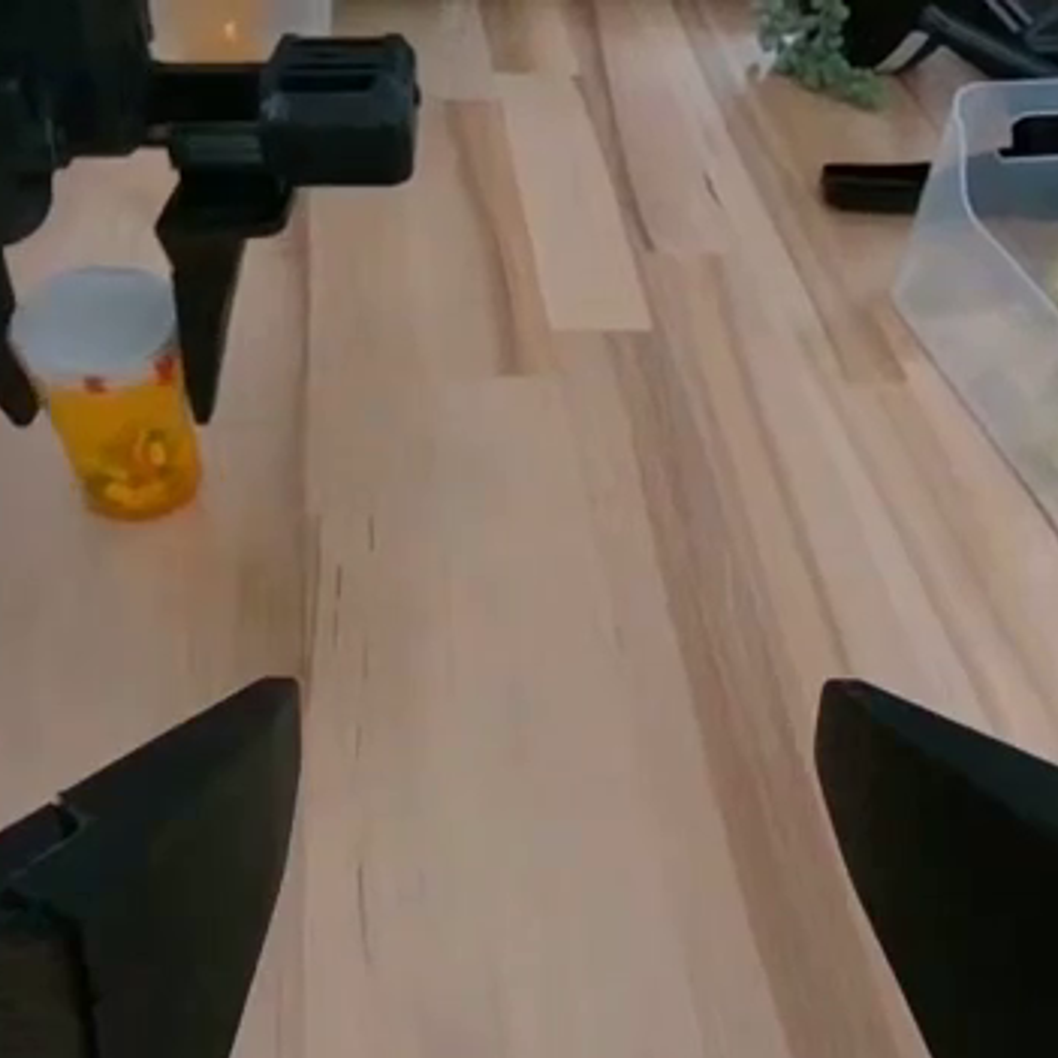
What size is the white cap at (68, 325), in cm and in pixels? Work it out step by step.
True size ~ 4.4 cm
Edges: (10, 325), (176, 325)
Apparent size = 176 - 10 = 166 px
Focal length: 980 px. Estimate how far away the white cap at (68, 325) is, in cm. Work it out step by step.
Distance = focal length * true size / apparent size = 980 * 4.4 / 166 = 26.0 cm
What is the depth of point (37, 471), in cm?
31.8
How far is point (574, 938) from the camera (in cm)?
24.0
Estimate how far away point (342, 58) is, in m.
0.217
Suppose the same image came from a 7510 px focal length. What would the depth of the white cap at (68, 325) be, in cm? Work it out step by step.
Distance = focal length * true size / apparent size = 7510 * 4.4 / 166 = 199.1 cm
